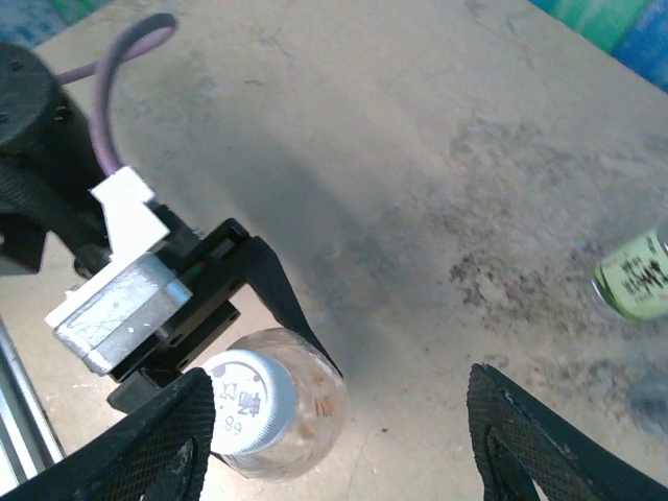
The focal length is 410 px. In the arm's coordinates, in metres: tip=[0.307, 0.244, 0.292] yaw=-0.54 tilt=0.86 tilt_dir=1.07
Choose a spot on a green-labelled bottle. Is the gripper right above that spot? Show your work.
Green-labelled bottle: at (635, 277)
Spot straight below the gripper: (358, 403)
Error right in the image ≈ 0.210 m
Error up in the image ≈ 0.085 m
Image right, in the arm's axes = (cos(yaw), sin(yaw)) = (cos(-0.54), sin(-0.54)) = (0.858, -0.514)
Image up, in the arm's axes = (-sin(yaw), cos(yaw)) = (0.514, 0.858)
Move = error right × image right + error up × image up = 0.210 × (0.858, -0.514) + 0.085 × (0.514, 0.858) = (0.224, -0.035) m
Goal = tip + move = (0.307, 0.244) + (0.224, -0.035) = (0.531, 0.209) m
Length of the move = √(0.224² + (-0.035)²) = 0.227 m
Lined up (within 0.02 m)? 0.227 ≥ 0.02, so no
